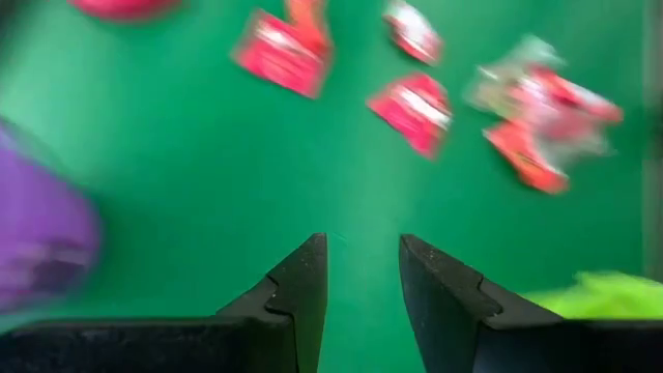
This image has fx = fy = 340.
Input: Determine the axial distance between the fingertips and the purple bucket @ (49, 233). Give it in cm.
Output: 10.1 cm.
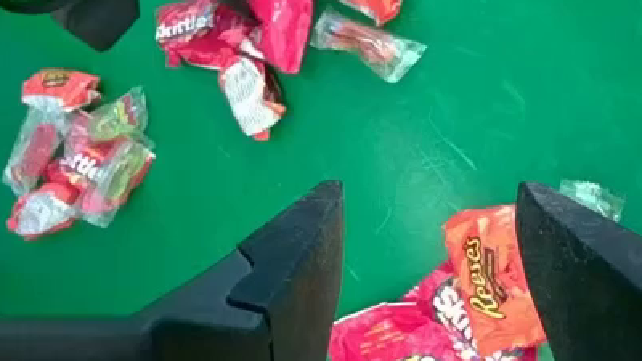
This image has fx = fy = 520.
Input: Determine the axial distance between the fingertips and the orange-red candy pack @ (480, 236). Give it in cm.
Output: 16.2 cm.
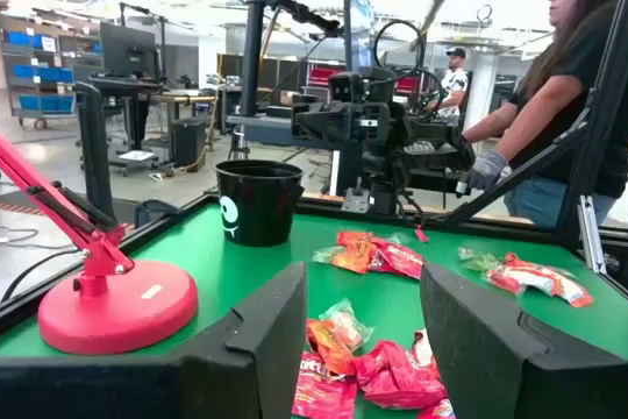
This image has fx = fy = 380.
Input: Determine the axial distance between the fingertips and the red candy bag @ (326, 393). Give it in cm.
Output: 14.4 cm.
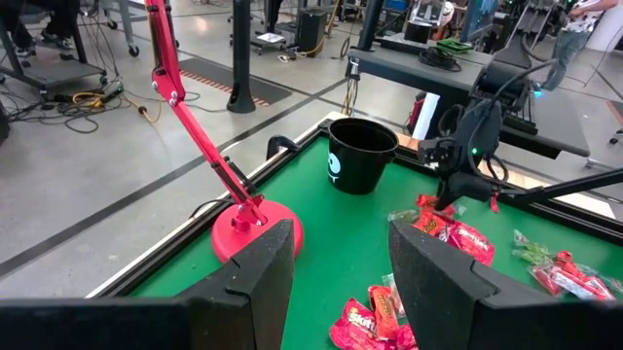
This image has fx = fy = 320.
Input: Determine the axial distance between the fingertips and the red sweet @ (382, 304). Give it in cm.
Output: 25.3 cm.
